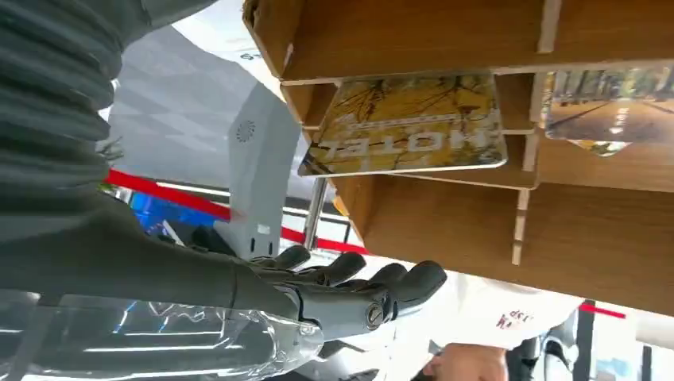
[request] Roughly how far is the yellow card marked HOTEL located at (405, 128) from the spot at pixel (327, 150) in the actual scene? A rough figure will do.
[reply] 2 cm
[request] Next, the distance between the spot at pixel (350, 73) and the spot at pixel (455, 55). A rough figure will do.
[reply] 4 cm
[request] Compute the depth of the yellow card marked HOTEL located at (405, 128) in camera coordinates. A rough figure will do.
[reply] 10 cm
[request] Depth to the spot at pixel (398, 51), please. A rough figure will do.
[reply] 12 cm
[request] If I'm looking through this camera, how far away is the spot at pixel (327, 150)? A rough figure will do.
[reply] 10 cm
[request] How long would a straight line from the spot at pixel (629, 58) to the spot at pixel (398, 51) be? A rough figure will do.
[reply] 7 cm
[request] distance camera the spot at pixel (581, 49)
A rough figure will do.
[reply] 9 cm
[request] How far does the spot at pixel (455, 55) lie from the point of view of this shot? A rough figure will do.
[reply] 11 cm
